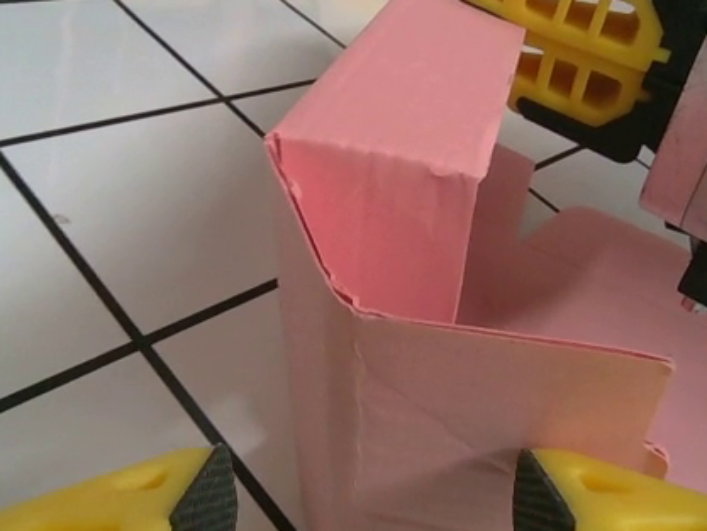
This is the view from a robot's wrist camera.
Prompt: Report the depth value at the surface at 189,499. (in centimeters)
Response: about 8 centimeters

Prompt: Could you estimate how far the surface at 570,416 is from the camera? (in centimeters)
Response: about 9 centimeters

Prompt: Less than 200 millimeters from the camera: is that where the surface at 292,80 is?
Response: no

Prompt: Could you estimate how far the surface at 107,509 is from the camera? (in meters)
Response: about 0.07 meters

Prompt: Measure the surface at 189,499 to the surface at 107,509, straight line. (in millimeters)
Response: about 9 millimeters

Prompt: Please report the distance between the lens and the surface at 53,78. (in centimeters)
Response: about 27 centimeters

